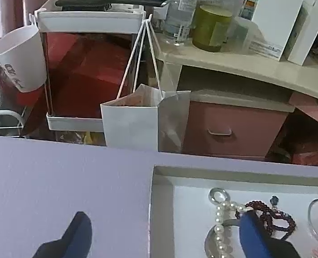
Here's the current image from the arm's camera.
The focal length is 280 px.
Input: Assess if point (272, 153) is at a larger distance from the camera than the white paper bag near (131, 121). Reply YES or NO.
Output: YES
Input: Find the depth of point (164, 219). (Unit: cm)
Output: Approx. 26.4 cm
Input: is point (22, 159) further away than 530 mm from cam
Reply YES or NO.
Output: NO
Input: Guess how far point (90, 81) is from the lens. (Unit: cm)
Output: Approx. 57.3 cm
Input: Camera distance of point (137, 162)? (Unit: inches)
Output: Approx. 12.5 in
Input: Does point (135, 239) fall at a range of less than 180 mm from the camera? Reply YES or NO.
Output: NO
